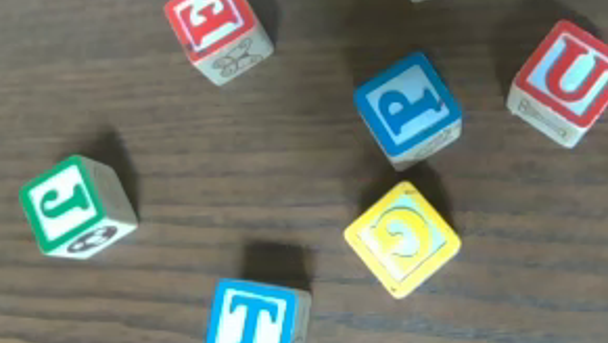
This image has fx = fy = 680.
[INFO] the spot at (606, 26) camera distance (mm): 264
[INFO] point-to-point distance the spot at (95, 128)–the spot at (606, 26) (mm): 217
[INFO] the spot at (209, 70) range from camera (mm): 274
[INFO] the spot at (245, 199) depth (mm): 281
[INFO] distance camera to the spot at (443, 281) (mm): 260
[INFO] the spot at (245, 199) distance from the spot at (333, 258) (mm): 44
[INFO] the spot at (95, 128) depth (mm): 301
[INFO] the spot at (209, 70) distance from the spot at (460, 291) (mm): 131
